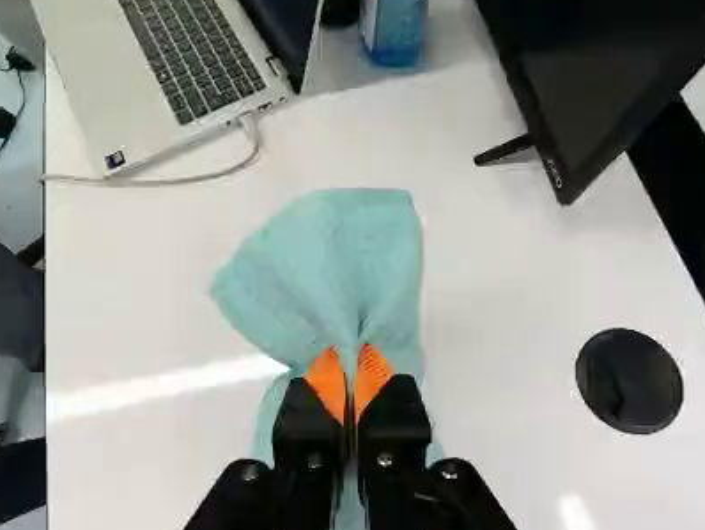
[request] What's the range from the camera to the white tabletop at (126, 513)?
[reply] around 32.6 cm
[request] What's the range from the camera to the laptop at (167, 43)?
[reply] around 49.6 cm
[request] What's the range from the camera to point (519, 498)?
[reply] around 33.1 cm
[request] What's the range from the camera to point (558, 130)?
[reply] around 36.9 cm
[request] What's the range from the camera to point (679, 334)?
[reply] around 38.0 cm
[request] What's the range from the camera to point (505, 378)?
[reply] around 36.7 cm
